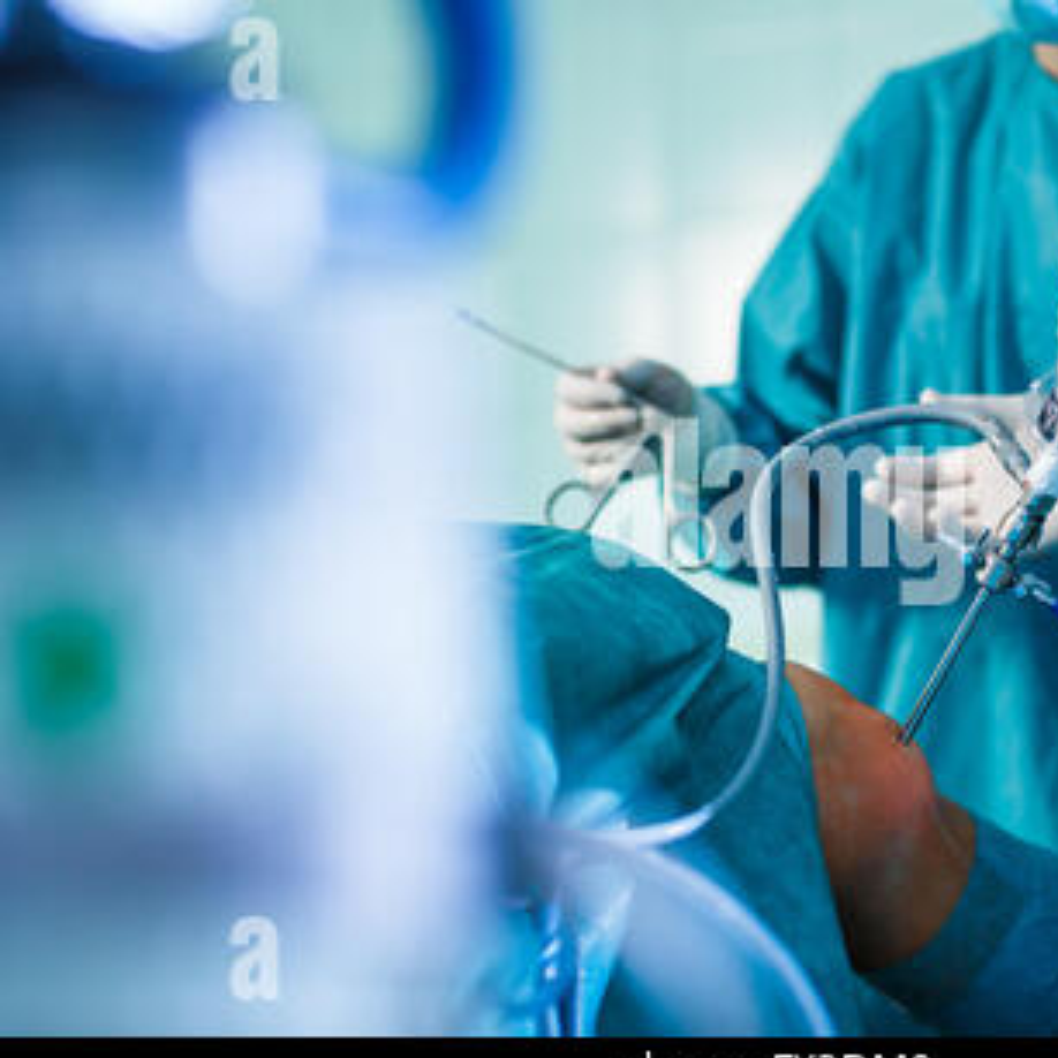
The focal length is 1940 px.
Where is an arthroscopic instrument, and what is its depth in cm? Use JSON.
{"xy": [1035, 503], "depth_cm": 103.9}
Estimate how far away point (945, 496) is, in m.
1.274
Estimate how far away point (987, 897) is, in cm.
105.1
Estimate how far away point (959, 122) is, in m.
1.586
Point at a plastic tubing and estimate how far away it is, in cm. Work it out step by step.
Pixel: (776, 603)
Endpoints: (648, 845), (914, 406)
Apparent span = sqrt((914 - 648)**2 + (845 - 406)**2) = 513 px
True span ~ 26.4 cm
Depth = focal length * true span / apparent span = 1940 * 26.4 / 513 = 99.8 cm
